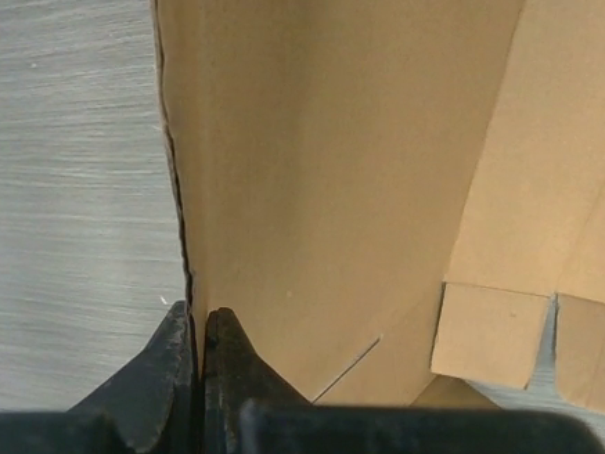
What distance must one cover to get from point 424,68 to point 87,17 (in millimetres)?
245

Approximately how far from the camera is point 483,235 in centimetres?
34.4

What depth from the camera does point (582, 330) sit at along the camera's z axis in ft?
1.126

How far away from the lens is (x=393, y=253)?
0.279 meters

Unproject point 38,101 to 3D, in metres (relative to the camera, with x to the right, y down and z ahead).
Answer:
(-0.192, -0.092, 0.413)

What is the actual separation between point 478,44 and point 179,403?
23.4 centimetres

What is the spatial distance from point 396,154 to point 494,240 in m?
0.125

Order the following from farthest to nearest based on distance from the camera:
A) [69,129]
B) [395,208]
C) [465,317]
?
[69,129]
[465,317]
[395,208]

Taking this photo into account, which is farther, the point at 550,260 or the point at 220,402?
the point at 550,260

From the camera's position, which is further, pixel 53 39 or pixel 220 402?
pixel 53 39

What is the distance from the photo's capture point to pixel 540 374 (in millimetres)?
363

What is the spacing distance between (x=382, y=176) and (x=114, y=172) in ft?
0.787

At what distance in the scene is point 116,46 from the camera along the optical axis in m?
0.381

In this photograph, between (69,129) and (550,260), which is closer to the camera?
(550,260)

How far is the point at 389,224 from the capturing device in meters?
0.263

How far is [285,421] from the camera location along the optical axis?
0.034 metres

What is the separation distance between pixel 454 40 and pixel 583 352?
0.613 ft

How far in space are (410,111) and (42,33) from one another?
281 millimetres

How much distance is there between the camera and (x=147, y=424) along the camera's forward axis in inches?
2.86

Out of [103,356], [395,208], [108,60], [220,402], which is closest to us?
[220,402]

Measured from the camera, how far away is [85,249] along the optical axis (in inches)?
17.63

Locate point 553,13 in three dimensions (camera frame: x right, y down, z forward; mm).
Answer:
(113, -98, 297)

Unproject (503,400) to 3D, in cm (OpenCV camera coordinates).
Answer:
(11.9, 10.5, 38.0)
